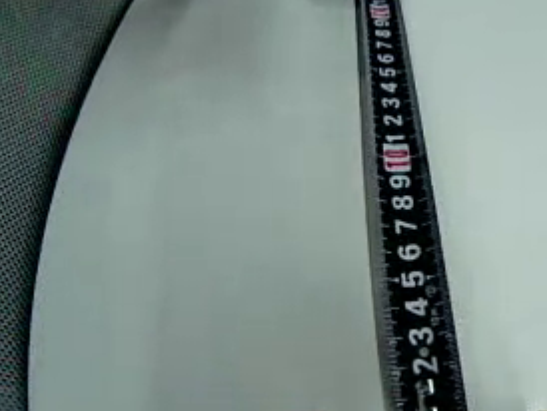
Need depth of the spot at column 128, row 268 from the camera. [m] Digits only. 0.200
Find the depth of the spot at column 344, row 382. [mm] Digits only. 141
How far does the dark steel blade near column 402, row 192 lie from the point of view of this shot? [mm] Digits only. 151
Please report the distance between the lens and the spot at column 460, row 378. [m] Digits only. 0.114
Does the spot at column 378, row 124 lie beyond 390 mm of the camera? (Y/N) N
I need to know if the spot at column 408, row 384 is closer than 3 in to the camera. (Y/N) N
